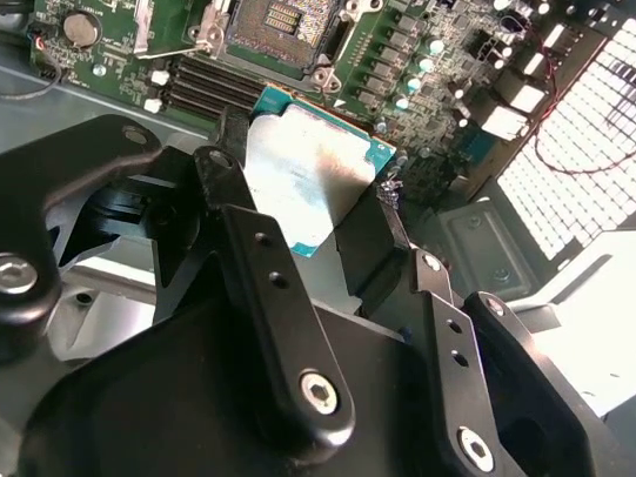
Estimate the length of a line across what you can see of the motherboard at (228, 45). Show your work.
Physical size: about 29.0 cm
Edge pixels: (35, 45), (516, 45)
Size in pixels = 516 - 35 = 481 px
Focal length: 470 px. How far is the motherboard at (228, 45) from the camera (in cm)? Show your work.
Depth = focal length * physical size / size in pixels = 470 * 29.0 / 481 = 28.3 cm
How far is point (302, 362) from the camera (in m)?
0.065
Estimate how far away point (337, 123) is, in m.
0.136
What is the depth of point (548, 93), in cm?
27.5
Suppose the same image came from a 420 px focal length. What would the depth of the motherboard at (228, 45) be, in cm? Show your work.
Depth = focal length * physical size / size in pixels = 420 * 29.0 / 481 = 25.3 cm
